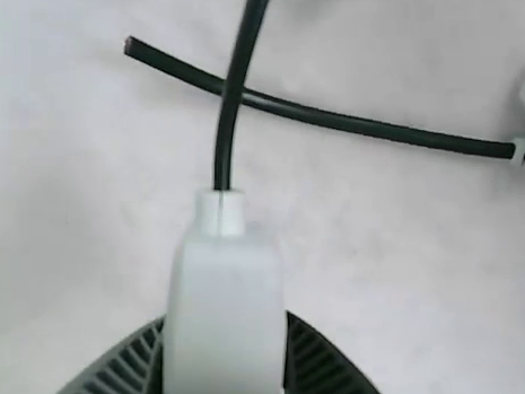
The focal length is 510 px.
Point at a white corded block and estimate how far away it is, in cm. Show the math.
Location: (224, 332)
Opposite edges: (164, 346), (285, 346)
Size in pixels = 285 − 164 = 121 px
Physical size ≈ 2.6 cm
Distance = focal length × physical size ÷ size in pixels = 510 × 2.6 ÷ 121 = 11.0 cm
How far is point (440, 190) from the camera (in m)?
0.185
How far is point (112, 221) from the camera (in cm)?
18.7
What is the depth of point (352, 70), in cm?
16.6
